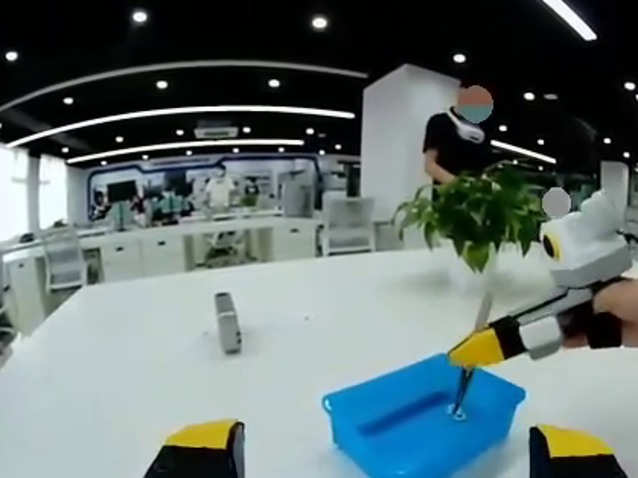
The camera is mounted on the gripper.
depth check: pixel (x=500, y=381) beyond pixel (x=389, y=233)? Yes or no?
No
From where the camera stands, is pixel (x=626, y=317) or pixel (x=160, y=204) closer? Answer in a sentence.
Pixel (x=626, y=317) is closest.
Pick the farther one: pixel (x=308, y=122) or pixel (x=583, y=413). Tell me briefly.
Probably pixel (x=308, y=122).
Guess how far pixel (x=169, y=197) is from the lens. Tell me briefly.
506 centimetres.
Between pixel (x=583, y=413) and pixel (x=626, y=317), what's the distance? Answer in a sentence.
It's about 17 centimetres.
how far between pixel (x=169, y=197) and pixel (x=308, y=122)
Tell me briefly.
Approximately 267 centimetres.
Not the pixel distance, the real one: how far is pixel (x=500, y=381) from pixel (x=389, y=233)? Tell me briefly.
292 centimetres
